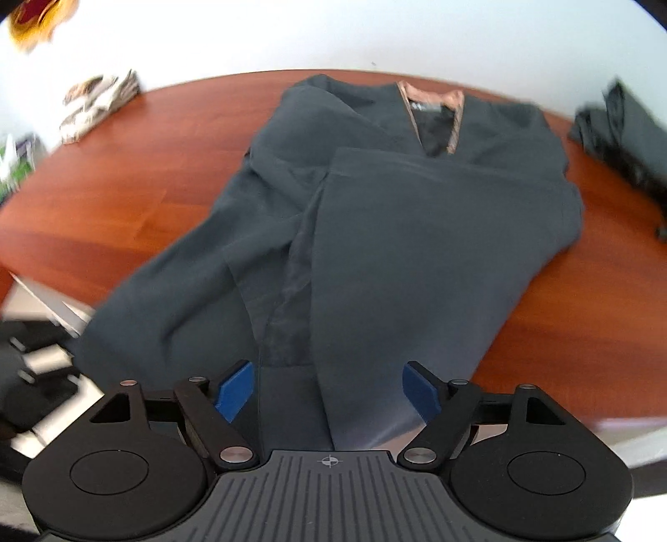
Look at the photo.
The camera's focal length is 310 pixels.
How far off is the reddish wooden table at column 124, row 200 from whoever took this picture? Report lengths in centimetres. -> 38.8 centimetres
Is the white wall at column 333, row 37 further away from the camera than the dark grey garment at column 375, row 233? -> Yes
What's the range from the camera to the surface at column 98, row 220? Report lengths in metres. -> 0.373 metres
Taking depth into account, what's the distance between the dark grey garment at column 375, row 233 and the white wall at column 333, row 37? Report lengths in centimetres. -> 61.3 centimetres
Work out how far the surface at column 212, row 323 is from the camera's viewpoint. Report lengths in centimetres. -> 24.4 centimetres
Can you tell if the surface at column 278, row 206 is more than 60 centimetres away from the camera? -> No
